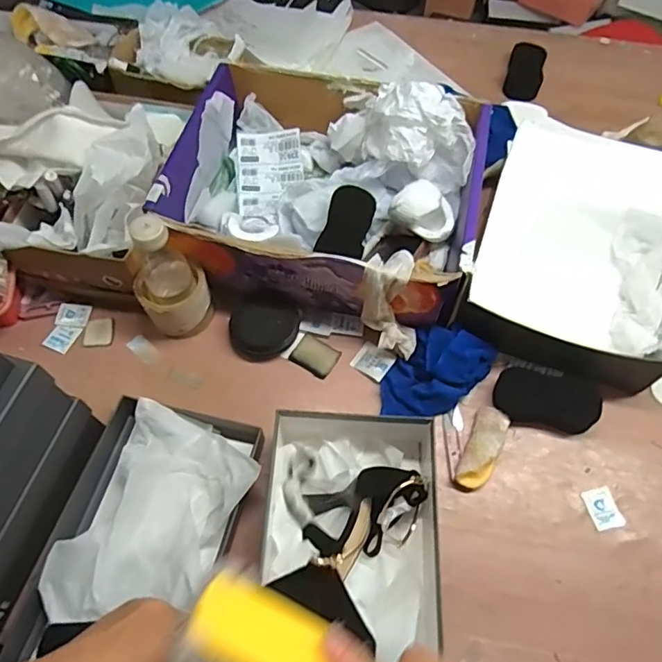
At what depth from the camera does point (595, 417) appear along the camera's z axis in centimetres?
66.7

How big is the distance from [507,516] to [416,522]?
0.110 metres

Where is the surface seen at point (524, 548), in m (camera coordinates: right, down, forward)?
(0.223, 0.251, 0.613)

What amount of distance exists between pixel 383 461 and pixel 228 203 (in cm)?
44.6

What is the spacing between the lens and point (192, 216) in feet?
2.425

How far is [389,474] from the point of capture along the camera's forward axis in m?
0.608

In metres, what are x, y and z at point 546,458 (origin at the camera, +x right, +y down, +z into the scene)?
(0.269, 0.159, 0.662)

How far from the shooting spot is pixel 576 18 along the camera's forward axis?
2094 millimetres

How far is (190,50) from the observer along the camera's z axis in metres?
0.916

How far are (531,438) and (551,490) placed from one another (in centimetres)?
6.5

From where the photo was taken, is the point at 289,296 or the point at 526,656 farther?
the point at 289,296

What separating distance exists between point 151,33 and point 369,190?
0.493m

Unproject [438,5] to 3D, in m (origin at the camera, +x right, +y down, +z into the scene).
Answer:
(0.425, -1.288, 2.102)

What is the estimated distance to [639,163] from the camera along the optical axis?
728 mm

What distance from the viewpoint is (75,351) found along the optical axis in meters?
0.732

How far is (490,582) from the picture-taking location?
0.594 metres

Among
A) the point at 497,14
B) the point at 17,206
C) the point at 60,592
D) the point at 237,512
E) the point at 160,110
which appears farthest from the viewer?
the point at 497,14

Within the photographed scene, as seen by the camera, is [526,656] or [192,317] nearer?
[526,656]

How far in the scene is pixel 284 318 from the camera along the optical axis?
71.3cm

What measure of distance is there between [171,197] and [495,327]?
1.550ft

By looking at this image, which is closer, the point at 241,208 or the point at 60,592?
the point at 60,592

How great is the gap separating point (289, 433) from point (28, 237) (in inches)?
16.50

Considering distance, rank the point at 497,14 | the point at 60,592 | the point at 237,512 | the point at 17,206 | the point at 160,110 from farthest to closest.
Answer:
the point at 497,14, the point at 160,110, the point at 17,206, the point at 237,512, the point at 60,592
